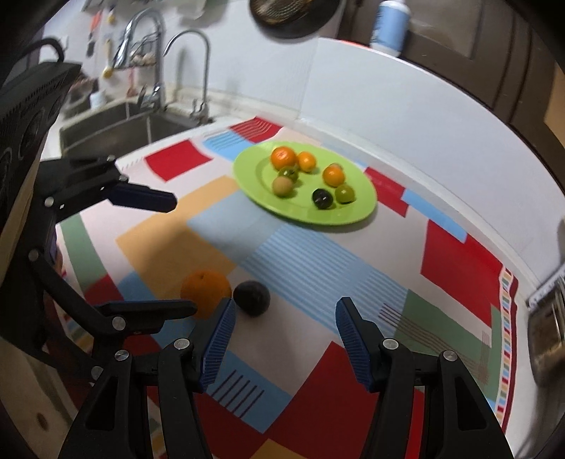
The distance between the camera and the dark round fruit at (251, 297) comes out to six inches.
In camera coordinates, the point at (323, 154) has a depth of fifteen inches.
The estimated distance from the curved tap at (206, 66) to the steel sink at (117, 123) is fifteen inches.
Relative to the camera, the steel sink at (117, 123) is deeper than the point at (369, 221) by seven inches.
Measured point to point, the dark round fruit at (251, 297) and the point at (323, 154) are twelve inches apart.
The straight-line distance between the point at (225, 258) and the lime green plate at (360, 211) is seven inches.
